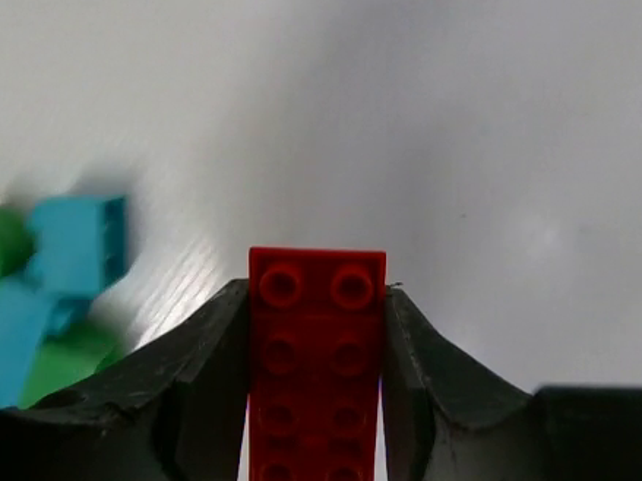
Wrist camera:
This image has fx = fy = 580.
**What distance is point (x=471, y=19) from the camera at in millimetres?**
232

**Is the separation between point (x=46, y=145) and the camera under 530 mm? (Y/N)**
Y

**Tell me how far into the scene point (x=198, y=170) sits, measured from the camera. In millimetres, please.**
231

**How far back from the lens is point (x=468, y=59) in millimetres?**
233

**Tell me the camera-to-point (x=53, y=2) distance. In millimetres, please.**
222

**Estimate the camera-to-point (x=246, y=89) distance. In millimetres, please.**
229

